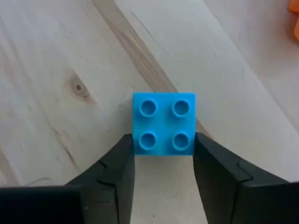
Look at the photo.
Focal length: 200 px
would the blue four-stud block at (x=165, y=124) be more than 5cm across no
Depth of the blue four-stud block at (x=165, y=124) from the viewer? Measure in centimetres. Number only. 10.0
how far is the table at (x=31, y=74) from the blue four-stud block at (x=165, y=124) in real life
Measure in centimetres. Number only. 8.8
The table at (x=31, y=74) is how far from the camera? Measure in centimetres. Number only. 12.3
